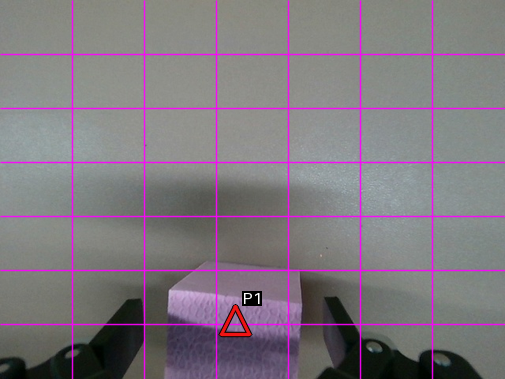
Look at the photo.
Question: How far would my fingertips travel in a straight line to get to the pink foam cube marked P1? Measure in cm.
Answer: I'd put it at 2.9 cm.

